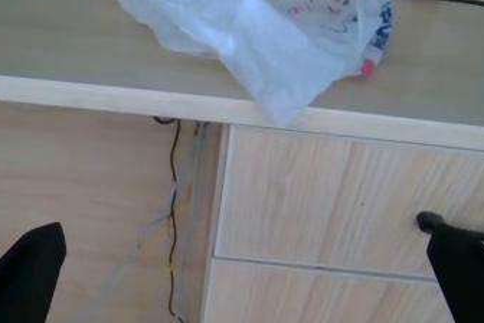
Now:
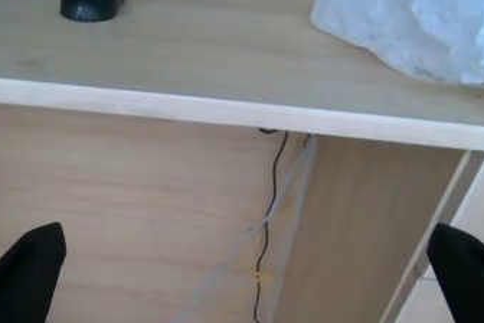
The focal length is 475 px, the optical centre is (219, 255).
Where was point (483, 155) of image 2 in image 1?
[230, 128]
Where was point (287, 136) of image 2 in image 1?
[179, 125]
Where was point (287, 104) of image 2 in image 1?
[22, 77]
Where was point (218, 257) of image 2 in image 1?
[132, 250]
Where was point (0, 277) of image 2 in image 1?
on the gripper
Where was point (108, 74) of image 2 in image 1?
out of view
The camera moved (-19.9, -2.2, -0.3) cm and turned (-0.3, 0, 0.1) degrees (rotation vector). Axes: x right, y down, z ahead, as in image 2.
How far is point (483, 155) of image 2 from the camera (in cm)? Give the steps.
Same point in image 1: (230, 128)
Lens distortion: small
With the camera's turn undone = (230, 128) rotated by (0.3, 0, -0.1) degrees = (230, 125)
Shift in x = 230 − 483 = -253 px
Pixels from centre = 230 − 219 = 11 px
Depth = (focal length × move right − pixels from centre × move ahead) / shift = (475 × (-19.9) − 11 × (-0.3)) / (-253) = (-9452.5 − (-3.3)) / (-253) = -9449.2 / (-253) = 37.3 cm
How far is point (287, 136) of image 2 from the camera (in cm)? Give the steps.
Same point in image 1: (179, 125)
Lens distortion: small
With the camera's turn undone = (179, 125) rotated by (0.3, 0, -0.1) degrees = (179, 122)
Shift in x = 179 − 287 = -108 px
Pixels from centre = 179 − 219 = -40 px
Depth = (focal length × move right − pixels from centre × move ahead) / shift = (475 × (-19.9) − (-40) × (-0.3)) / (-108) = (-9452.5 − 12) / (-108) = -9464.5 / (-108) = 87.6 cm
